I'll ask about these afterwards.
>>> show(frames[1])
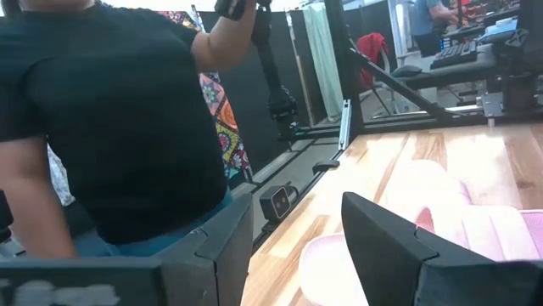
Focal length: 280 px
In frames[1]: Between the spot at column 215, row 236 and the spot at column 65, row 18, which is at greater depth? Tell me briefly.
the spot at column 65, row 18
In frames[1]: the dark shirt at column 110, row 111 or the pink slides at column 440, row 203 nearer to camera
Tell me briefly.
The nearer one is the pink slides.
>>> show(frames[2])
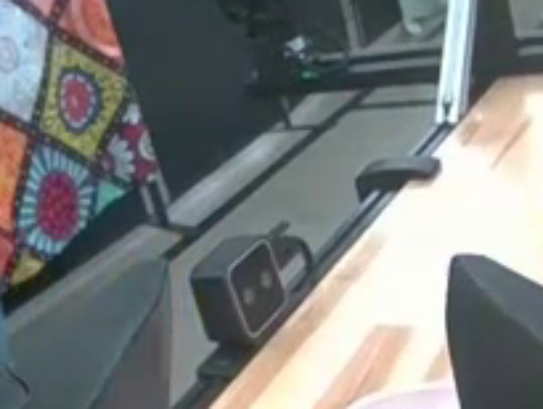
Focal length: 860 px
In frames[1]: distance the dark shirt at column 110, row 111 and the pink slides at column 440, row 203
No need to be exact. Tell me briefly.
Roughly 52 centimeters.
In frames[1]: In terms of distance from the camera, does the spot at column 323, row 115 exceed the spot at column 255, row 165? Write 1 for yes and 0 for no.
1
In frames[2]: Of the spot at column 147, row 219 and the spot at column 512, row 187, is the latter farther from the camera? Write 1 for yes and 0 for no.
0
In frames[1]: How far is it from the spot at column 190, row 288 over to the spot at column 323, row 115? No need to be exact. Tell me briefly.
approx 388 centimeters
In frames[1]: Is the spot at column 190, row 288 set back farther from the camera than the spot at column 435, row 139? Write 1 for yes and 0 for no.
0
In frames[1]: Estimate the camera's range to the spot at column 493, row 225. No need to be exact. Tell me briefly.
Roughly 23 centimeters from the viewpoint.
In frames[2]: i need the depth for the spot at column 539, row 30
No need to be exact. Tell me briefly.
The spot at column 539, row 30 sits about 83 centimeters away.
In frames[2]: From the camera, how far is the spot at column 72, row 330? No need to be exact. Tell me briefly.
About 8 centimeters.
